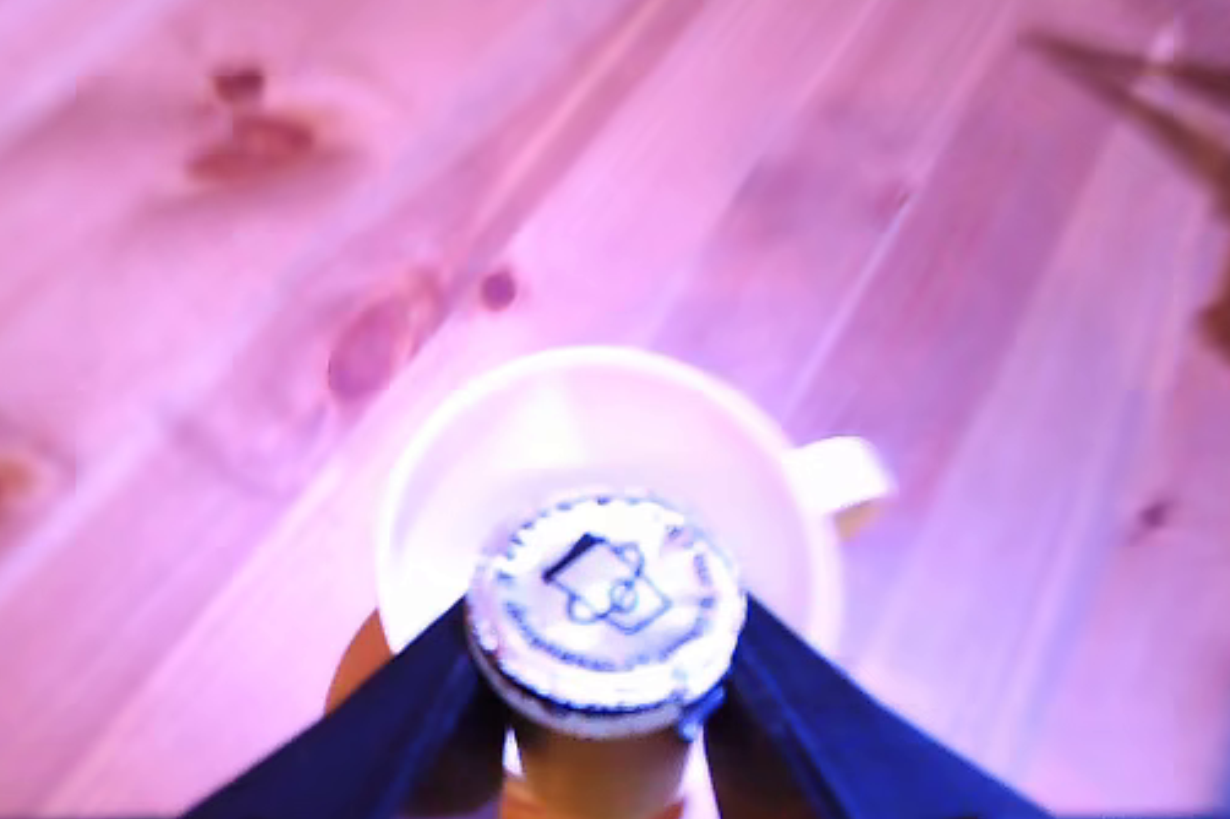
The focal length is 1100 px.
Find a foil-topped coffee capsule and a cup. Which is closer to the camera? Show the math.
Foil-topped coffee capsule: pixel (608, 609), depth ≈ 10.0 cm
Cup: pixel (550, 425), depth ≈ 23.1 cm
Comparison: 10.0 < 23.1
Answer: foil-topped coffee capsule
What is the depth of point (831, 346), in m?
0.321
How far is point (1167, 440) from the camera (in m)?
0.317
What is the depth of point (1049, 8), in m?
0.404
